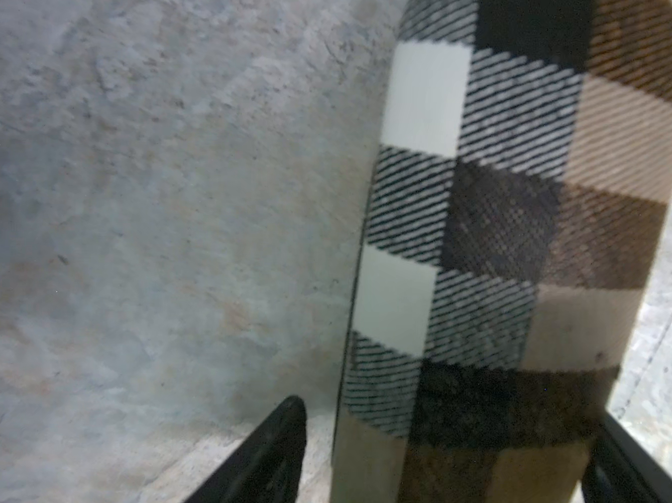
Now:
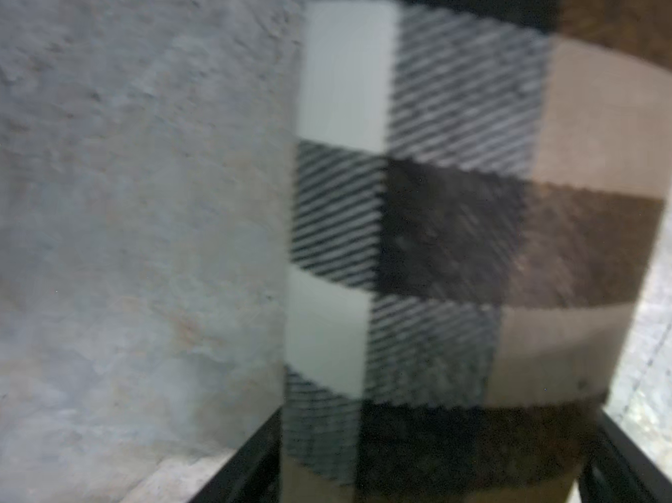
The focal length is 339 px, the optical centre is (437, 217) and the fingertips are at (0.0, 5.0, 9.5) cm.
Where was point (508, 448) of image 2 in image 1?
[537, 409]
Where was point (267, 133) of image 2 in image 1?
[327, 142]
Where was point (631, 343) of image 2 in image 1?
[634, 341]
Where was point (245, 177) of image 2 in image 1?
[304, 179]
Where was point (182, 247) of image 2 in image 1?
[240, 240]
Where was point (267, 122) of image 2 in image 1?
[328, 133]
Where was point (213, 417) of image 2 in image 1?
[251, 400]
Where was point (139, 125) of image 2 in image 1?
[215, 130]
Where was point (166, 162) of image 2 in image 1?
[235, 163]
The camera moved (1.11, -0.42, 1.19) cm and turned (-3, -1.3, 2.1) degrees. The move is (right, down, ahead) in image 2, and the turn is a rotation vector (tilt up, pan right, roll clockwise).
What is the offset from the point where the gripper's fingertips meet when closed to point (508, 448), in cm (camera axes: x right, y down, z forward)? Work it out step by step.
Match in image 1: (537, 409)
Lens distortion: small
Without the rotation = (537, 409) rotated by (3, 1.3, -2.1) degrees = (549, 384)
Parallax in y = 384 - 448 = -64 px
Pixels from centre = 384 - 217 = 167 px
Depth = (focal length * move down - pixels from centre * move ahead) / parallax = (339 * (-0.42) - 167 * 1.19) / (-64) = (-142.38 - 198.73) / (-64) = -341.11 / (-64) = 5.3 cm
Right of the camera ~ 1.1 cm
Down from the camera ~ 3.4 cm
From the fingertips = (right, down, depth) - fingertips = (1.1, 3.4, 5.3) - (0.0, 5.0, 9.5) = (1.1, -1.6, -4.2) cm
Would closing now pinch that exact spot? no
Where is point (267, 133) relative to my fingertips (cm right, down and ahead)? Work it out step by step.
Match in image 1: (327, 142)
Lens distortion: small
Without the rotation = (327, 142) rotated by (3, 1.3, -2.1) degrees = (331, 128)
Parallax in x = 331 - 267 = 64 px
Pixels from centre = 331 - 437 = -106 px
Depth = (focal length * move right - pixels from centre * move ahead) / parallax = (339 * 1.11 - (-106) * 1.19) / 64 = (376.29 - (-126.14)) / 64 = 502.43 / 64 = 7.9 cm
Right of the camera = (x - centre x) * depth / focal length = (267 - 437) * 7.9 / 339 = -4.0 cm
Down from the camera = (y - centre y) * depth / focal length = (133 - 217) * 7.9 / 339 = -2.0 cm
From the fingertips = (right, down, depth) - fingertips = (-4.0, -2.0, 7.9) - (0.0, 5.0, 9.5) = (-4.0, -7.0, -1.6) cm
Would closing now pinch that exact spot? no
